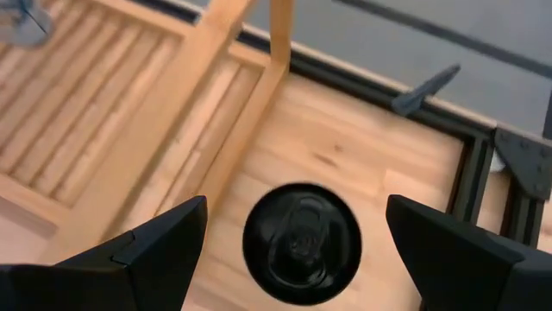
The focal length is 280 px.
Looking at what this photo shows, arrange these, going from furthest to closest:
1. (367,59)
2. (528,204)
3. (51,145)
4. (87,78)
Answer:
(367,59) > (87,78) > (51,145) > (528,204)

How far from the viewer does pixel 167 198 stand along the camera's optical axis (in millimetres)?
284

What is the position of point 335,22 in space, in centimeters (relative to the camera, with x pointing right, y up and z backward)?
(29.7, 63.9, -133.0)

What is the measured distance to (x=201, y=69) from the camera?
123 mm

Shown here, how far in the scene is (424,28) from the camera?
52.56 inches

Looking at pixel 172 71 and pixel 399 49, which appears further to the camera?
pixel 399 49

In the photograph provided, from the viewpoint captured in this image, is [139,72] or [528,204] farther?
[139,72]

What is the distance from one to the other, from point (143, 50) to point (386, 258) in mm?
354

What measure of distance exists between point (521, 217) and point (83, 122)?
45.9cm

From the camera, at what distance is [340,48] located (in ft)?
4.206

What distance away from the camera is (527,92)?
4.056 feet

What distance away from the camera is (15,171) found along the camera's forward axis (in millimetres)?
292

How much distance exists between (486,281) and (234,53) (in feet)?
1.020

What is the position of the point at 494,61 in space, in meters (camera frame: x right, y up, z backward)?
(1.023, 0.442, -1.286)

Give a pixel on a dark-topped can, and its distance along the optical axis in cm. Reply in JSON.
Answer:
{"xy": [301, 244], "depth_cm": 13.2}

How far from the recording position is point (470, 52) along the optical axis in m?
1.300

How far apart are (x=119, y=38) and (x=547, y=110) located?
1623 millimetres

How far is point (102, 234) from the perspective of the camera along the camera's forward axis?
4.58 inches
